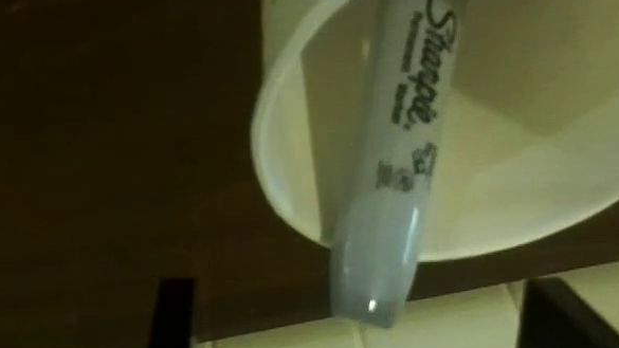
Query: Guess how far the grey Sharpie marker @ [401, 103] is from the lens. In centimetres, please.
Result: The grey Sharpie marker @ [401, 103] sits about 17.3 centimetres away.
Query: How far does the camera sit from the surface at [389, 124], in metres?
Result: Approximately 0.173 metres.
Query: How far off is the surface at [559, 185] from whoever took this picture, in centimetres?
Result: The depth is 18.8 centimetres.
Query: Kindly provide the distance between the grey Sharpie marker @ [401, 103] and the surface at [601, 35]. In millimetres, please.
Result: Around 45 millimetres.
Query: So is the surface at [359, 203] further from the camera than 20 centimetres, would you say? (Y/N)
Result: N
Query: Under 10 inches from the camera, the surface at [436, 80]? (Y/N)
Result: Y
